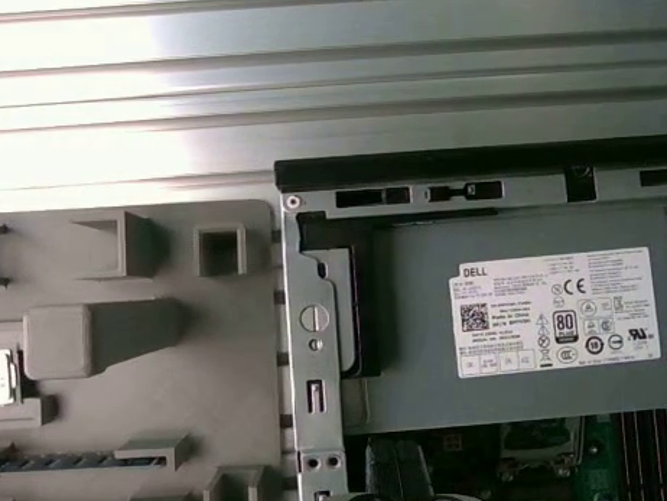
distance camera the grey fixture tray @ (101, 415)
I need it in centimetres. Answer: around 36.7 cm
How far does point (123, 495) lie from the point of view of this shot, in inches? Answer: around 14.3 in
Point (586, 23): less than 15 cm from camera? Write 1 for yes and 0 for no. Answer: 0
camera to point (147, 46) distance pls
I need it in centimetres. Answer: around 38.7 cm
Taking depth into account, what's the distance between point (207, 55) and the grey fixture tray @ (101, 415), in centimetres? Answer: around 24.4 cm
